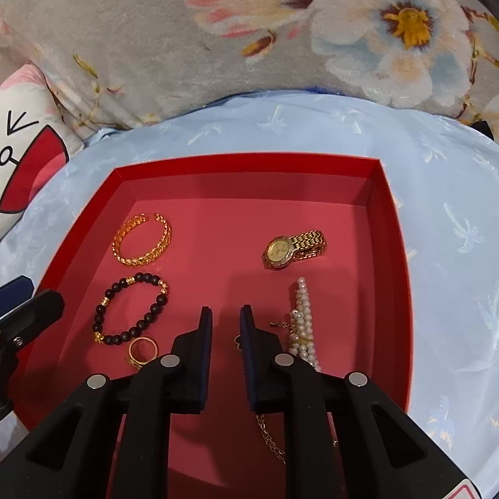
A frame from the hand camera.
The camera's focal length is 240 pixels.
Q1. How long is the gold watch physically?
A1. 4.5 cm.

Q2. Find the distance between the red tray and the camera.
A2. 20.7 cm.

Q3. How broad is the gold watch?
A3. 1.7 cm.

